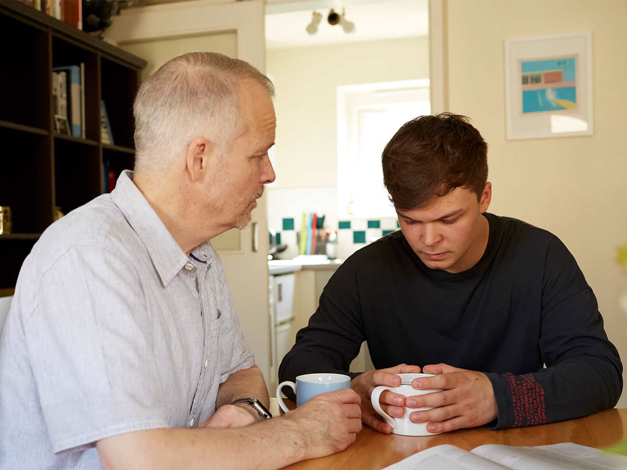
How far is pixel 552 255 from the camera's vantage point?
1514 mm

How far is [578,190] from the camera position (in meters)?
2.97

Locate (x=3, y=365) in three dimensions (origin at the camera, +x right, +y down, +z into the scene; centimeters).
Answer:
(-46, 20, 94)

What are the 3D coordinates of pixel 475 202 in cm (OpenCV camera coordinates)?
(37, -7, 145)

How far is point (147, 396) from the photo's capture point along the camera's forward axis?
2.76 ft

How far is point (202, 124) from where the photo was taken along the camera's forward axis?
42.1 inches

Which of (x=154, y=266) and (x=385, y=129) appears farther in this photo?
(x=385, y=129)

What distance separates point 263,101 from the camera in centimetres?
114

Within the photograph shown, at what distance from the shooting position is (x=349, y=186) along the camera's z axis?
5210 millimetres

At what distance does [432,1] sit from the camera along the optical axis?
309cm

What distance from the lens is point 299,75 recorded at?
515cm

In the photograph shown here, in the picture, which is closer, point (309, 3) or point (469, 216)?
point (469, 216)

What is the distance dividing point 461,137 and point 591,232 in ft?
5.94

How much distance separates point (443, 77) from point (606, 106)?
0.75 metres

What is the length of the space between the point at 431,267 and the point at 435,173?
24 cm

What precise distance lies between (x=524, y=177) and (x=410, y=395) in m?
2.20

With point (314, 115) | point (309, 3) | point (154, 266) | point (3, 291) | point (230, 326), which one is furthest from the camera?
point (314, 115)

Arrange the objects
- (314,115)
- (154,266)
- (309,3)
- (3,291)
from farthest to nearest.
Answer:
(314,115)
(309,3)
(3,291)
(154,266)

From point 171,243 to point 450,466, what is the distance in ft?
1.82

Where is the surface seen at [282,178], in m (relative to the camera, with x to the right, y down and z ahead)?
(-0.26, -0.46, 5.24)

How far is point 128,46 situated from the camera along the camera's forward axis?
3.62 meters

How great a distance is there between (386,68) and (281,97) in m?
0.88

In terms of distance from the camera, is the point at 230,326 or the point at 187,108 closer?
the point at 187,108
